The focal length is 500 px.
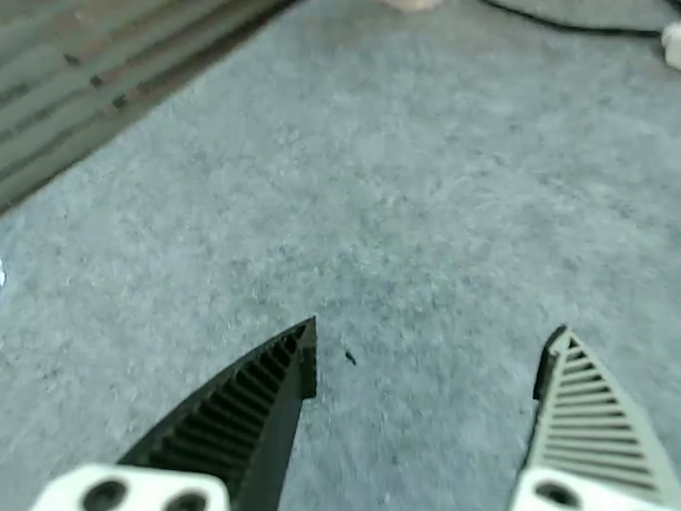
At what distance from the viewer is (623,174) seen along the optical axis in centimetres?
23.2

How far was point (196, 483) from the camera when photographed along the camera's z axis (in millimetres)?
74

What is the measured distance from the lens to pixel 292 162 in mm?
275

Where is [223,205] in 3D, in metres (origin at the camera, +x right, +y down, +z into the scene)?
(-0.062, -0.027, 0.266)

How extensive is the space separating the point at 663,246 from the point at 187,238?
0.706ft

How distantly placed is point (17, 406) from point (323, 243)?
15.2cm

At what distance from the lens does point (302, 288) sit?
0.735 feet

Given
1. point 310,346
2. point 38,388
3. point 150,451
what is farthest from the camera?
point 38,388

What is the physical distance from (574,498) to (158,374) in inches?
7.04

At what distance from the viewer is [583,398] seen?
9.5 cm

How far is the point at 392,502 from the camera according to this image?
0.538 ft

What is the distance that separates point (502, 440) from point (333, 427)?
5.8cm

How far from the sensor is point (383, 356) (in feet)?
0.653

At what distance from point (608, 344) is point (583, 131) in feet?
0.381

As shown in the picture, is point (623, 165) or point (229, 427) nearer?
point (229, 427)

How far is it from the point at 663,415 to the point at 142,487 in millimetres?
166

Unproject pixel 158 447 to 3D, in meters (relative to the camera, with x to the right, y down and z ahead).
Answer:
(-0.031, 0.032, 0.085)

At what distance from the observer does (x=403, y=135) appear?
0.271 meters

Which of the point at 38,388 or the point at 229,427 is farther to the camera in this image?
the point at 38,388

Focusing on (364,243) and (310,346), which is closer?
(310,346)

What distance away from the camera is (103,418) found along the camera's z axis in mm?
205

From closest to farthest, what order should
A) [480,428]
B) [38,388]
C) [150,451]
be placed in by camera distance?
[150,451] < [480,428] < [38,388]

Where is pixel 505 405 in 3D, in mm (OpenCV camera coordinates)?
(58, 52, 179)
